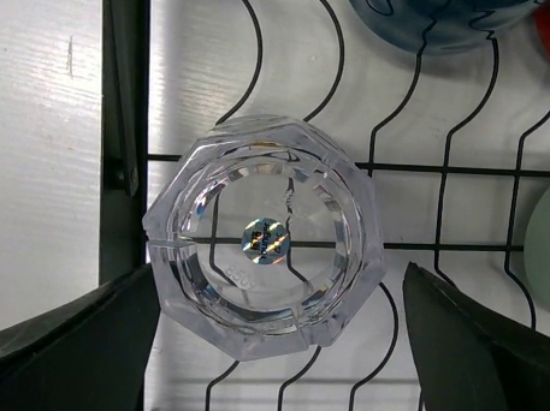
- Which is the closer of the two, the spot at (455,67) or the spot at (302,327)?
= spot at (302,327)
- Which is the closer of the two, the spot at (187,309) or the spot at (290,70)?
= spot at (187,309)
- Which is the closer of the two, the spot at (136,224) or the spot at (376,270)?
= spot at (376,270)
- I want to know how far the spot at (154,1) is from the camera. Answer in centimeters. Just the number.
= 22.8
